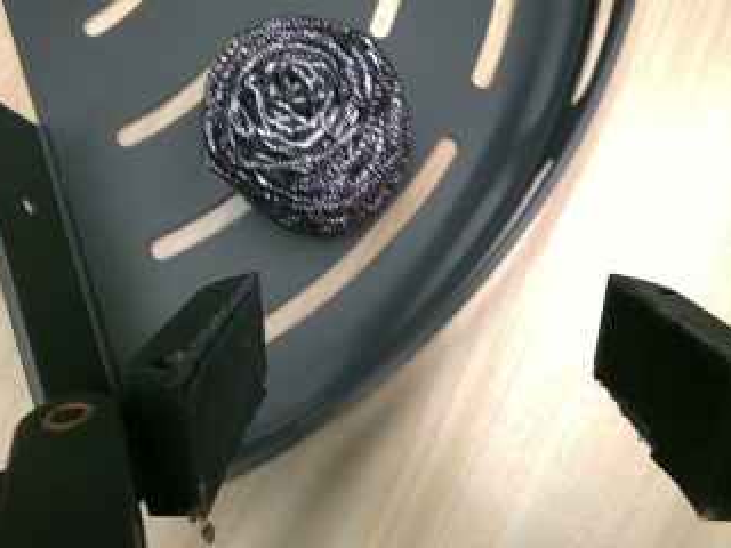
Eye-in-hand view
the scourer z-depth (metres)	0.129
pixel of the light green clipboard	not in frame
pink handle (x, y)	pink handle not visible
